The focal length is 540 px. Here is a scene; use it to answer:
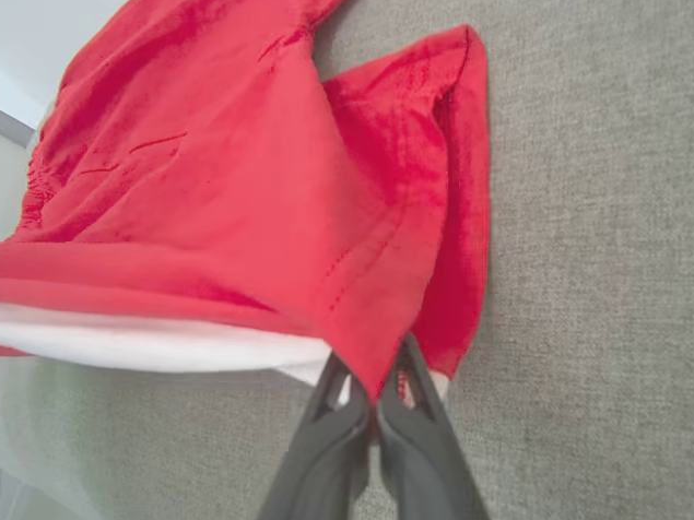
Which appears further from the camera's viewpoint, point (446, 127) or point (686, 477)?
point (446, 127)

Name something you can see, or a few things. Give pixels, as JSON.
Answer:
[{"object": "red hem", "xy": [350, 264]}]

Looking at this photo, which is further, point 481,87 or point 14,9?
point 14,9

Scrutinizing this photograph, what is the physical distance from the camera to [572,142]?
0.171 meters

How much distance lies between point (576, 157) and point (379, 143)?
7.7 cm

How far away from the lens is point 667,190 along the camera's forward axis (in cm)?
14.4

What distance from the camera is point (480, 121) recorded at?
19.3 centimetres

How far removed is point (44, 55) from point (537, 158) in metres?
0.977

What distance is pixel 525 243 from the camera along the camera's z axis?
16.6 cm

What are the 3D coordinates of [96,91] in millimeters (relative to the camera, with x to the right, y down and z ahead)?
(-160, -107, 374)

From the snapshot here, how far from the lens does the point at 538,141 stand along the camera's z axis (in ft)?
0.591

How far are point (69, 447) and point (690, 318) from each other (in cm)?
34.3

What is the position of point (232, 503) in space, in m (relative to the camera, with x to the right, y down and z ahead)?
(-0.048, 0.100, 0.216)

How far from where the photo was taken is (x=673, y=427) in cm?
11.6

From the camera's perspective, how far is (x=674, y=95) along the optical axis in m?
0.156

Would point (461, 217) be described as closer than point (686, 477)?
No

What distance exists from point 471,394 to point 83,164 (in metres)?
0.318

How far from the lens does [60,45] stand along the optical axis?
0.914 m
